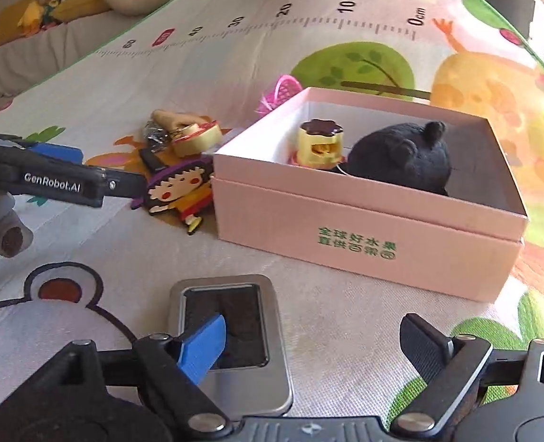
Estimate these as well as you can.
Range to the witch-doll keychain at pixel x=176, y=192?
Around 11.8 inches
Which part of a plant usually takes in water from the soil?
The roots
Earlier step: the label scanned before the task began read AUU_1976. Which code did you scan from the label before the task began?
The label I scanned read AUU_1976.
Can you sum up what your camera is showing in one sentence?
An open pink box with a couple of small toys inside sits on a colorful printed mat, with more small toys and a gray-framed object with a dark panel nearby.
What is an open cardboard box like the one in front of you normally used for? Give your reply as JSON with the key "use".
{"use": "holding and carrying items"}
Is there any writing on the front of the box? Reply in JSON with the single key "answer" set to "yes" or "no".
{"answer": "yes"}
